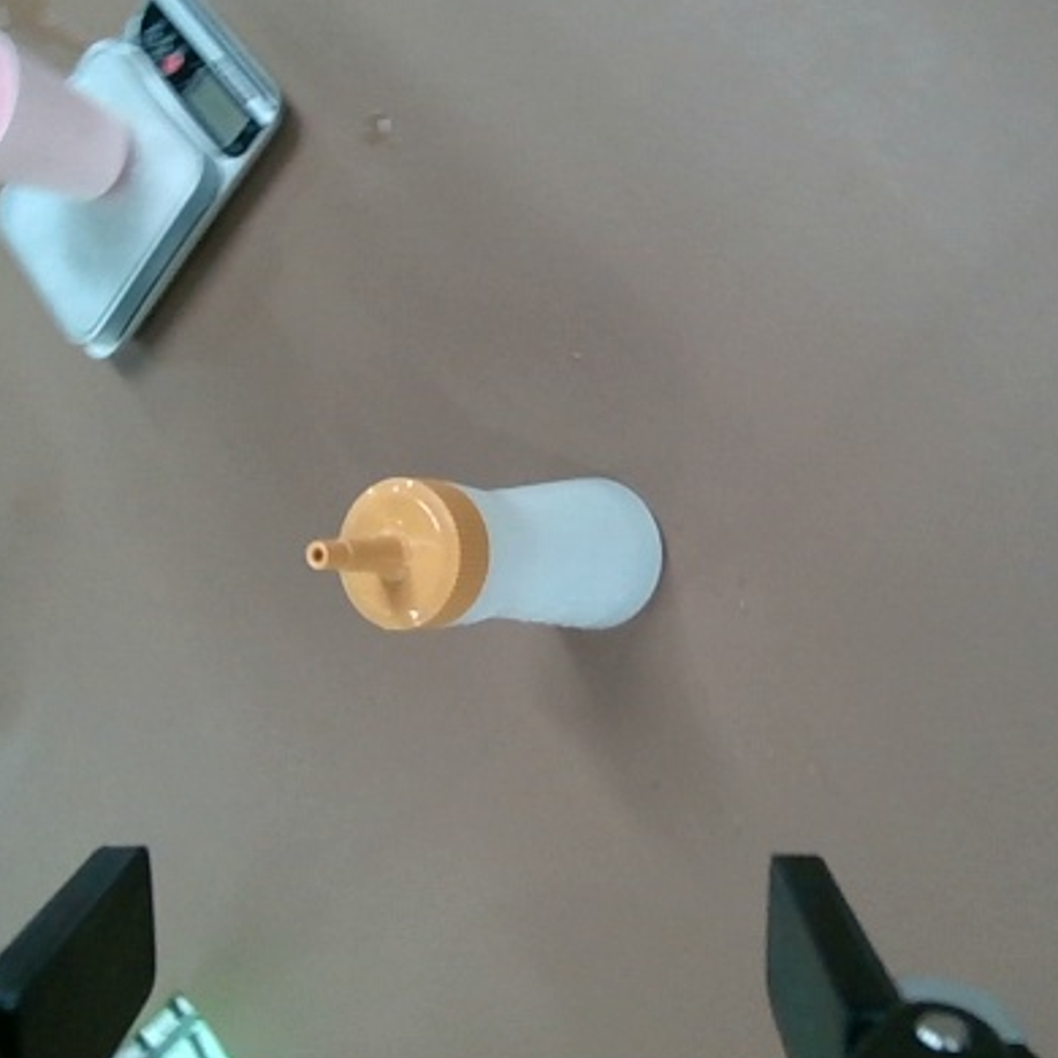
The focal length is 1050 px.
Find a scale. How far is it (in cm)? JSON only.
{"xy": [196, 101], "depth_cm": 61.8}
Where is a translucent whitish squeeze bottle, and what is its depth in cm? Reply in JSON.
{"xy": [432, 554], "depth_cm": 35.2}
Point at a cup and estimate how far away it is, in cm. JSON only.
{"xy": [4, 120], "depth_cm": 54.5}
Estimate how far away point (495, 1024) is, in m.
0.513
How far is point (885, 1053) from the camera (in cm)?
10.1
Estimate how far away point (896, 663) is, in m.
0.430
